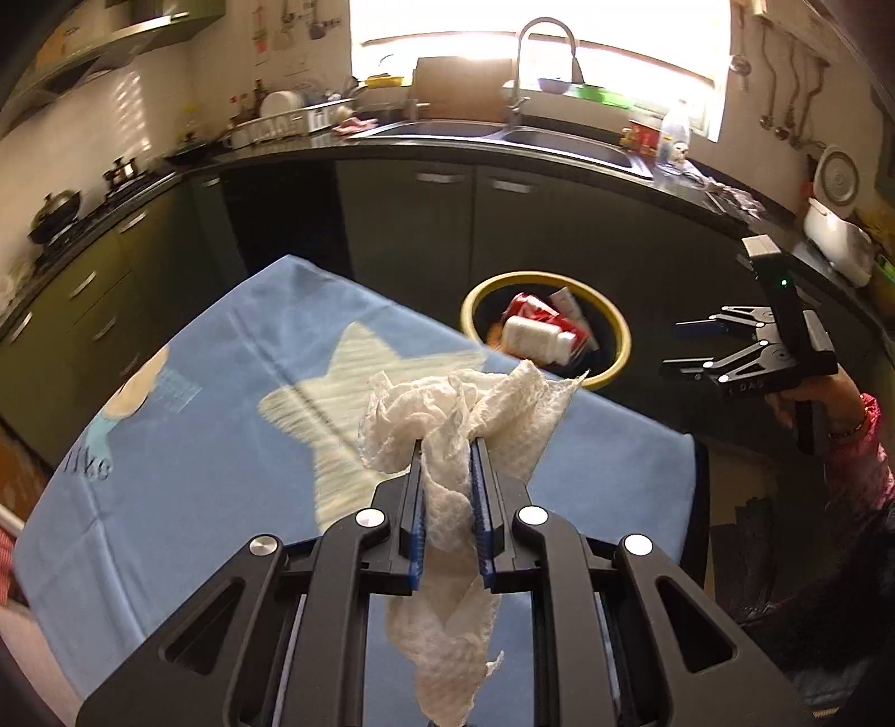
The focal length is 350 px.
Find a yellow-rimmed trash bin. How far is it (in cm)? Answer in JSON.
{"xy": [483, 306], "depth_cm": 48.7}
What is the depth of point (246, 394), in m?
0.298
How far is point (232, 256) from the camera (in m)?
1.257
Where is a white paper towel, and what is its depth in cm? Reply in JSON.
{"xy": [442, 627], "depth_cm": 10.7}
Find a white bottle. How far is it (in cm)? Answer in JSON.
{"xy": [538, 341], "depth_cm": 39.3}
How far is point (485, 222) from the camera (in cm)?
77.1
